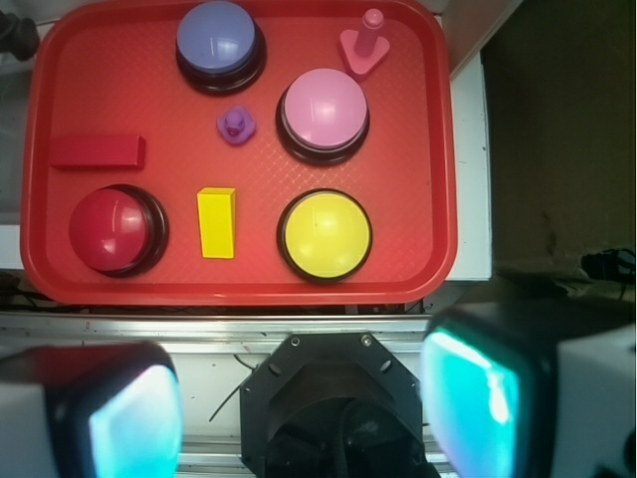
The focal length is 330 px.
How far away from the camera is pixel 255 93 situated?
0.328 m

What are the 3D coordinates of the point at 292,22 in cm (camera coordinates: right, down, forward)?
(-1.1, -22.9, 32.9)

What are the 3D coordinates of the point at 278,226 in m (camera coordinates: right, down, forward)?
(-0.023, -0.016, 0.313)

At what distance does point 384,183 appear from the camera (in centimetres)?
32.4

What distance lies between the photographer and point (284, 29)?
1.081ft

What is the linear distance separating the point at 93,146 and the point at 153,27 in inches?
5.68

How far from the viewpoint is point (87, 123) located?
0.324 m

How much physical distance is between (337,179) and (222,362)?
212 mm

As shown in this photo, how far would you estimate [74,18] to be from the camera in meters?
0.315

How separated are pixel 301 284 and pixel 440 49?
0.889 ft

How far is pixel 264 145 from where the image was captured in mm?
325

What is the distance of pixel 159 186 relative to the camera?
321mm

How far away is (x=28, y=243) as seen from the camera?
303 mm

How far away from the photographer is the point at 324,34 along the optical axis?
0.329 metres

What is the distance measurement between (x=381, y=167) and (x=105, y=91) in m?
0.296

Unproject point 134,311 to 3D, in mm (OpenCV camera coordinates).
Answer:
(-169, 68, 325)

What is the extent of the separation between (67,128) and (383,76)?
1.087ft

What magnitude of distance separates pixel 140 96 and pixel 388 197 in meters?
0.272
